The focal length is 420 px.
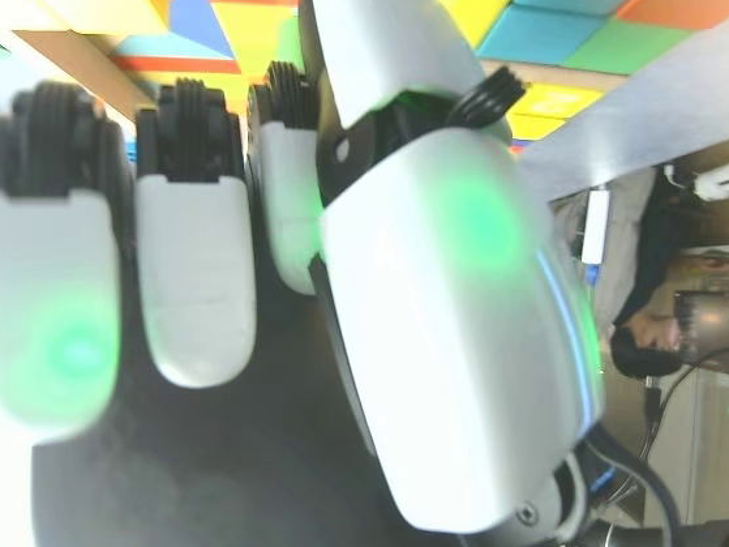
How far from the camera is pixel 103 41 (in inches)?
8.21

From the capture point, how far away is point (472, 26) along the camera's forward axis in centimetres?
13.5

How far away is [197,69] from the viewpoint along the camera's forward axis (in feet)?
0.789

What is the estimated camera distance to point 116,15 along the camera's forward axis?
0.124 meters
